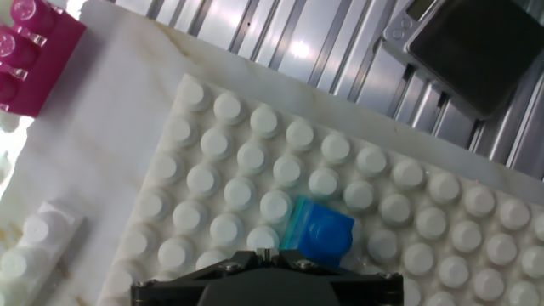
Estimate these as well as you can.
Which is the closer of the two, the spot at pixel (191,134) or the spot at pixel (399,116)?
The spot at pixel (191,134)
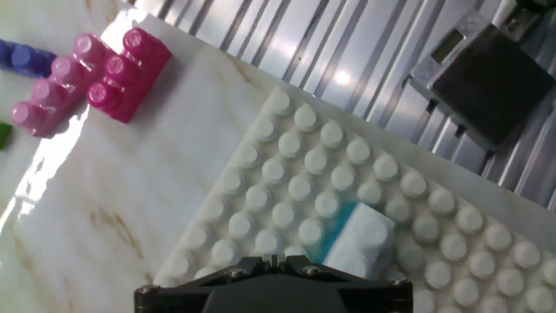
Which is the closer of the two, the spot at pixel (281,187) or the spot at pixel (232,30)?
The spot at pixel (281,187)
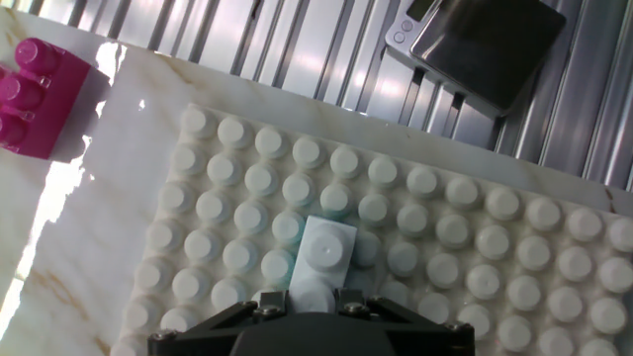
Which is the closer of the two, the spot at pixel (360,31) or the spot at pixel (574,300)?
The spot at pixel (574,300)
